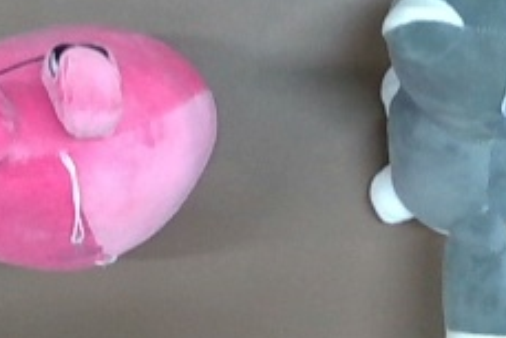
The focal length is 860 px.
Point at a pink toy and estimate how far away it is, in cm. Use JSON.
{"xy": [60, 144], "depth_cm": 44.2}
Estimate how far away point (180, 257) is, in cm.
61.2
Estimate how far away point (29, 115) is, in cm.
43.6
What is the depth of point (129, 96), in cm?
45.8
